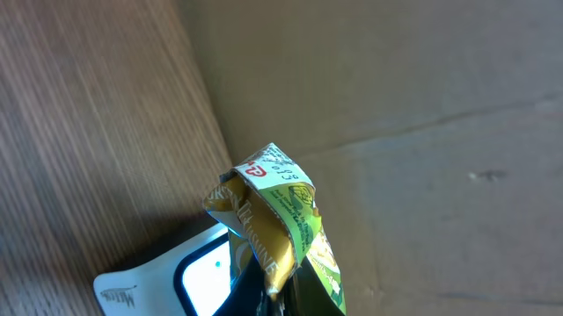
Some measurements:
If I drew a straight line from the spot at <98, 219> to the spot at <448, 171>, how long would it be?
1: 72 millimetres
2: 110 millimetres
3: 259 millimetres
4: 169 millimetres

3

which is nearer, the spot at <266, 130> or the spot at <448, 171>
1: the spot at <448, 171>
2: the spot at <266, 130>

1

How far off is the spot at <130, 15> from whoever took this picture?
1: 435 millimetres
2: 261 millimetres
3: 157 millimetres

2

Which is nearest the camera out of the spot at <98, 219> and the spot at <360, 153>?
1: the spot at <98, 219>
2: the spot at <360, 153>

1

